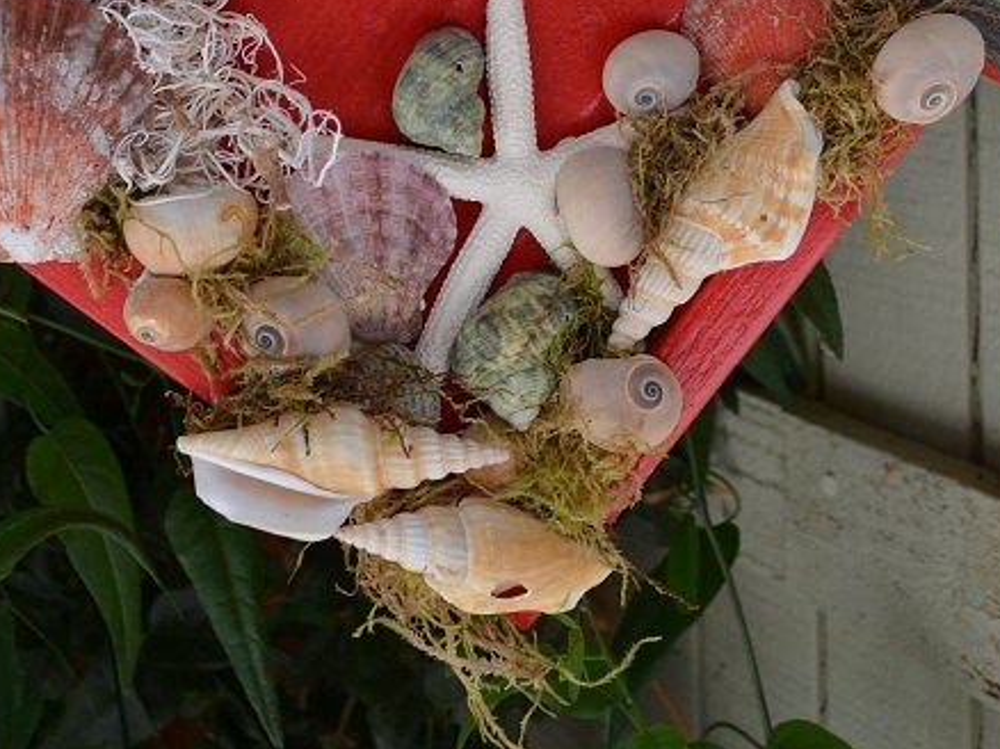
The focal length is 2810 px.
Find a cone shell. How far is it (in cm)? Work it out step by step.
Pixel: (348, 450)
Edge pixels: (179, 441), (503, 457)
Size in the image = √((503 − 179)² + (457 − 441)²) = 324 px
True size ≈ 7.2 cm
Distance = focal length × true size / size in the image = 2810 × 7.2 / 324 = 62.4 cm
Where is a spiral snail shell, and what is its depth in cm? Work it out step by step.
Pixel: (622, 403)
Edge pixels: (558, 389), (681, 412)
Size in the image = √((681 − 558)² + (412 − 389)²) = 125 px
True size ≈ 2.8 cm
Distance = focal length × true size / size in the image = 2810 × 2.8 / 125 = 62.9 cm
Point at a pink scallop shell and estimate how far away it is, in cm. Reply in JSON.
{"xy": [10, 110], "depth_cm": 62.6}
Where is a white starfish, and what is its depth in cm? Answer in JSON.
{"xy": [501, 179], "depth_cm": 65.6}
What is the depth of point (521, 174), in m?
0.656
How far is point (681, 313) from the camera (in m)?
0.657
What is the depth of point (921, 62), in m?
0.616
